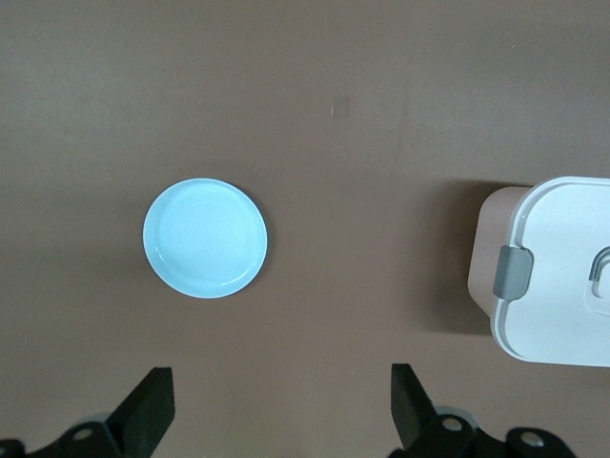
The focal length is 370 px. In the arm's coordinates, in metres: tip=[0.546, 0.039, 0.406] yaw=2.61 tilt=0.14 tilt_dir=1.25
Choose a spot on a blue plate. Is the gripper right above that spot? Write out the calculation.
Blue plate: pixel (204, 228)
Spot straight below the gripper: (293, 214)
Gap right in the image: about -0.137 m
Gap up in the image: about -0.018 m
Image right, in the arm's axes = (cos(yaw), sin(yaw)) = (cos(2.61), sin(2.61)) = (-0.862, 0.507)
Image up, in the arm's axes = (-sin(yaw), cos(yaw)) = (-0.507, -0.862)
Move = gap right * image right + gap up * image up = -0.137 * (-0.862, 0.507) + (-0.018) * (-0.507, -0.862) = (0.127, -0.054) m
Goal = tip + move = (0.546, 0.039) + (0.127, -0.054) = (0.673, -0.015) m
Length of the move = sqrt(0.127^2 + (-0.054)^2) = 0.138 m
Lined up (within 0.02 m)? 0.138 >= 0.02, so no
